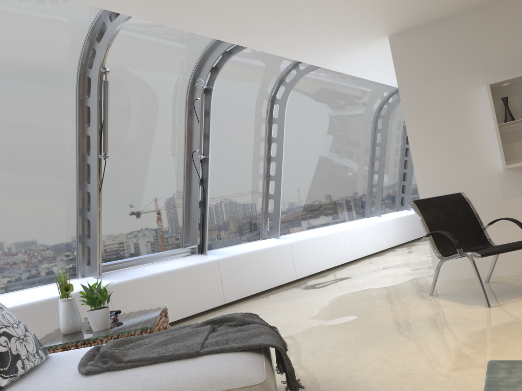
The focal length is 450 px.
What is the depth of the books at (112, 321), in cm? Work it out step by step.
Edge pixels: (83, 318), (120, 314)
True size ≈ 29.1 cm
Apparent size = √((120 - 83)² + (318 - 314)²) = 37 px
Depth = focal length · true size / apparent size = 450 · 29.1 / 37 = 353.9 cm
